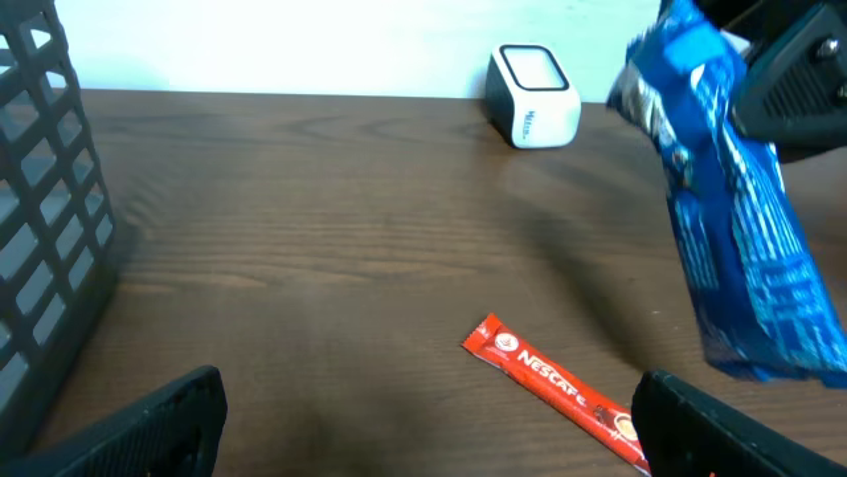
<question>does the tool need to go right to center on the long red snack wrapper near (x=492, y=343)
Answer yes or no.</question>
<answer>yes</answer>
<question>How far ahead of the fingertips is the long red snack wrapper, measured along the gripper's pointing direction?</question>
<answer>6.0 inches</answer>
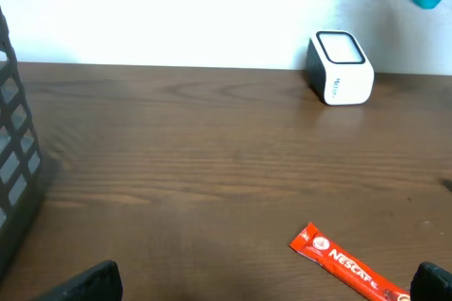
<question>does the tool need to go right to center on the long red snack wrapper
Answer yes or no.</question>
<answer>yes</answer>
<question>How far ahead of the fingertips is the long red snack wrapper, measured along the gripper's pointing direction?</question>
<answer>5.9 inches</answer>
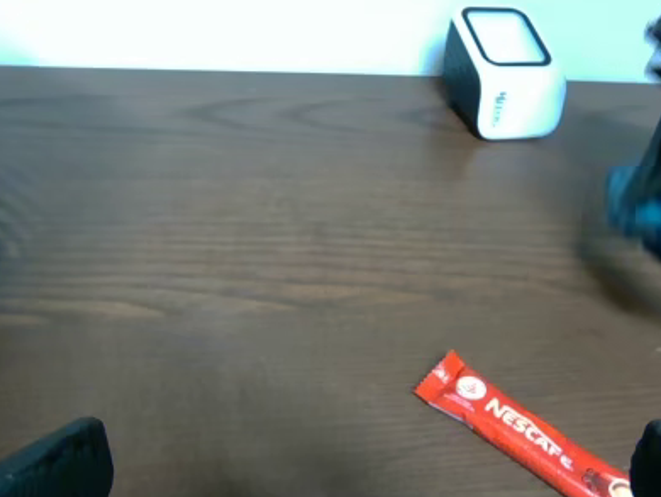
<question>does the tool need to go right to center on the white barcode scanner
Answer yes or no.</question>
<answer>yes</answer>
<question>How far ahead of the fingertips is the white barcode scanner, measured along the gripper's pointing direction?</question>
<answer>16.9 inches</answer>
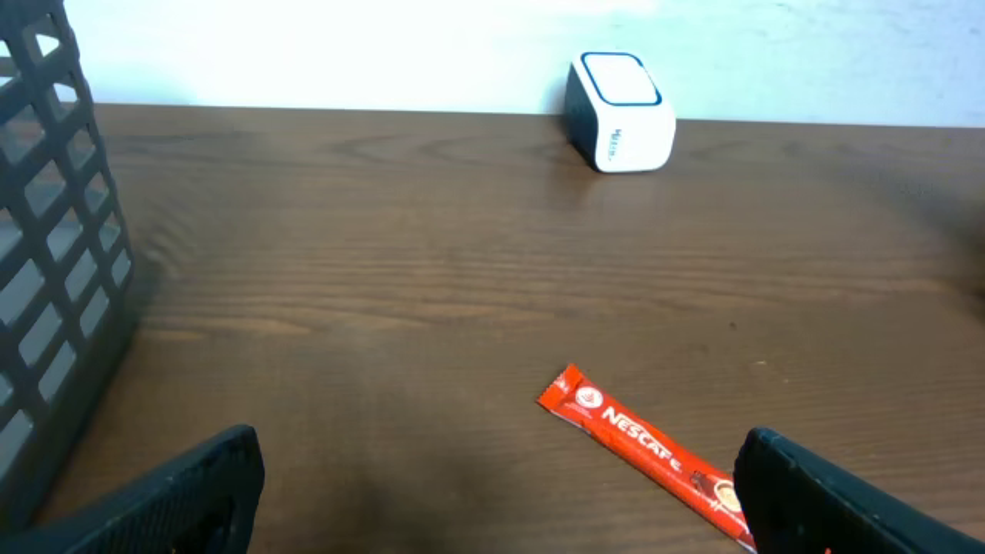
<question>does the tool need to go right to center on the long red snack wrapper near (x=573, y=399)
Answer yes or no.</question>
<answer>yes</answer>
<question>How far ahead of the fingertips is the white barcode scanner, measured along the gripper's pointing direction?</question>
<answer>16.8 inches</answer>
